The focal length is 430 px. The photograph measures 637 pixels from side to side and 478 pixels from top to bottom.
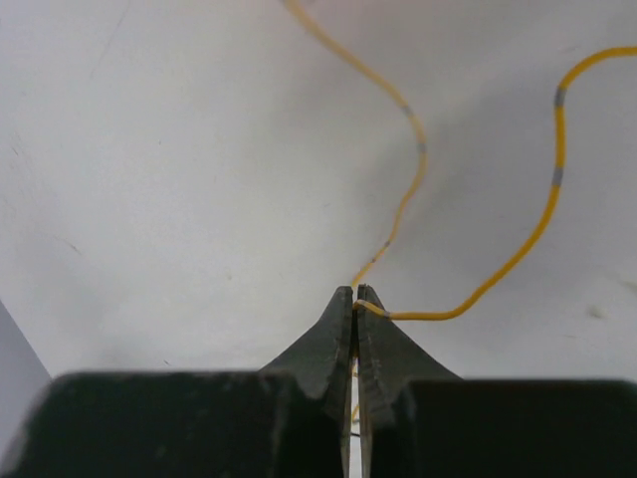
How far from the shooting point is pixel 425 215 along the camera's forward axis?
0.541 ft

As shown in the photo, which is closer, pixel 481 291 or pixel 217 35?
pixel 481 291

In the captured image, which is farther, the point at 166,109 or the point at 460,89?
the point at 166,109

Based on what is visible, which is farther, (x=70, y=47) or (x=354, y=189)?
(x=70, y=47)

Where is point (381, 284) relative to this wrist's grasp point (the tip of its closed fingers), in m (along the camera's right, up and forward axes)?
(0.016, -0.002, 0.040)

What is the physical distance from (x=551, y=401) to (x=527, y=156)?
4.89 inches

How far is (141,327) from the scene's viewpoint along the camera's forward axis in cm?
33.7

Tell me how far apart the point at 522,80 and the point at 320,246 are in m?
0.110

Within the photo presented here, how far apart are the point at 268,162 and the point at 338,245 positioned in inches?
2.01

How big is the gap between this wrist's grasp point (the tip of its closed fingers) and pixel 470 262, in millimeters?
49

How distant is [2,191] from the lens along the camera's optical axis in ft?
1.305

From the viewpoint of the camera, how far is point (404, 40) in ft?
0.479

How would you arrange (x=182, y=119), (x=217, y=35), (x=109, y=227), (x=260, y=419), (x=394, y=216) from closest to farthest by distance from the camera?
(x=260, y=419)
(x=394, y=216)
(x=217, y=35)
(x=182, y=119)
(x=109, y=227)

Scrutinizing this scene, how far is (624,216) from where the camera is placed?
12.4 centimetres

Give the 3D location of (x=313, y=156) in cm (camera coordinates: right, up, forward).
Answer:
(-0.3, 3.6, 18.7)

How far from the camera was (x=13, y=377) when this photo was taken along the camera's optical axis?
56.3cm

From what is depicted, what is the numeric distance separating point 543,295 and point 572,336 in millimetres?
18

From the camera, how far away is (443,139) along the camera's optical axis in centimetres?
15.0

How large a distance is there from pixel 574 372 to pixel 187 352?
0.248 meters

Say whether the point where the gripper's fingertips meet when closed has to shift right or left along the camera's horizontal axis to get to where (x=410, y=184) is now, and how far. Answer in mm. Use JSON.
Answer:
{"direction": "right", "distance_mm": 24}

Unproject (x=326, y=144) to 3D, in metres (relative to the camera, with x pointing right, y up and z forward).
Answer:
(0.003, 0.040, 0.180)

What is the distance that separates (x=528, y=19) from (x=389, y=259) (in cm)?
10.1

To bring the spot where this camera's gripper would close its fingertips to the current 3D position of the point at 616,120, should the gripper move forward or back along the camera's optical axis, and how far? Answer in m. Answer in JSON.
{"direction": "back", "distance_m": 0.032}

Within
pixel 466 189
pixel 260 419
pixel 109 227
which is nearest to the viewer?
pixel 260 419

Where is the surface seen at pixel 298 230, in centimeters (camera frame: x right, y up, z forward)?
(-1.0, 0.4, 20.7)

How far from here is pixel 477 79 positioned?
13.6 cm

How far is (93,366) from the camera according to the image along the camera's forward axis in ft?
1.392
